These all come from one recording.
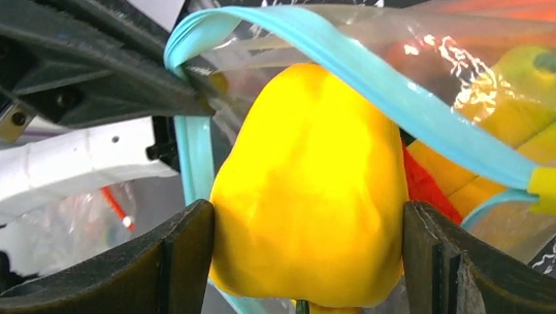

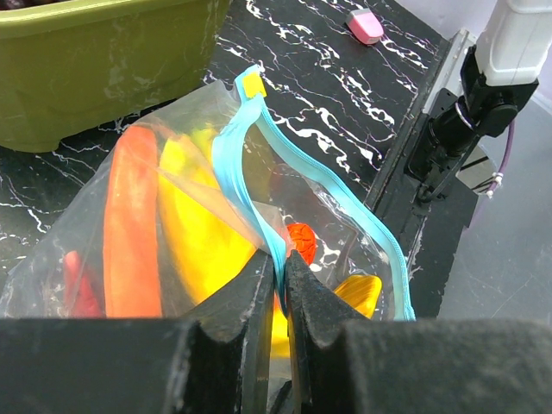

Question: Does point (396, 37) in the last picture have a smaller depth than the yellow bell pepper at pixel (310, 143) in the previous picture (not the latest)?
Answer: No

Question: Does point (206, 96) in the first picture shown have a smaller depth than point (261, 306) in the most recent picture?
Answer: No

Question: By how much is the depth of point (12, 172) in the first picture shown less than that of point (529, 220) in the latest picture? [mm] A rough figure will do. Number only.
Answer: 93

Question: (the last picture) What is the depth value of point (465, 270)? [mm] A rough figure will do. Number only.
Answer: 459

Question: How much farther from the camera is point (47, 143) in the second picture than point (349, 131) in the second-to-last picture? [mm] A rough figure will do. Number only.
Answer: 188

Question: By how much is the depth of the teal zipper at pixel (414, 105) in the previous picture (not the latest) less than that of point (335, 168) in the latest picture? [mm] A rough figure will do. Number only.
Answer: 322

